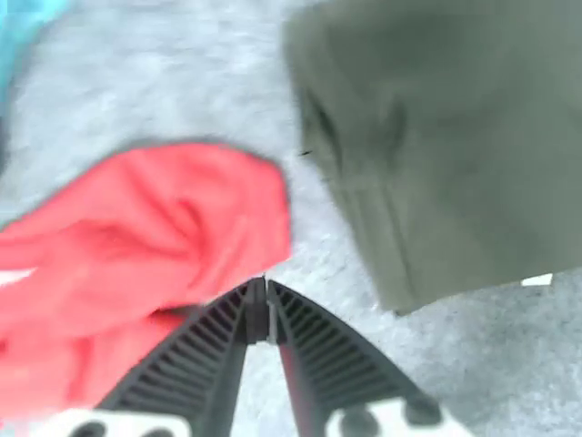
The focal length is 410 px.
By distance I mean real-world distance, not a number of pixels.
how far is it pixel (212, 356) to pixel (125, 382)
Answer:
About 19mm
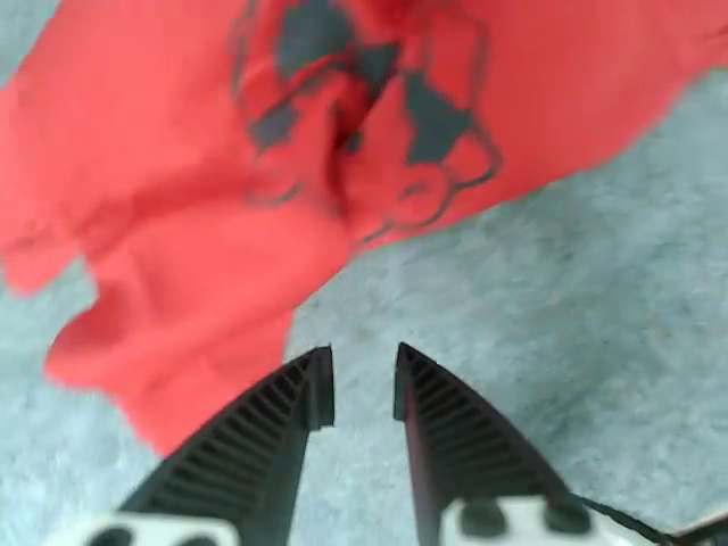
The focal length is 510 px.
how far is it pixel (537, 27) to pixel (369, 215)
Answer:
About 86mm
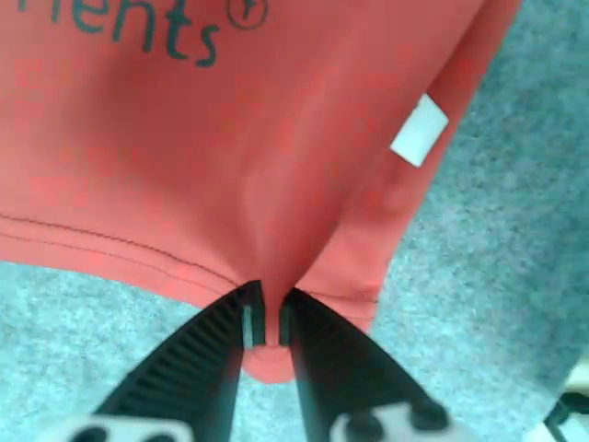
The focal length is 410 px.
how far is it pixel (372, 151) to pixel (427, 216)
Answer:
About 34mm
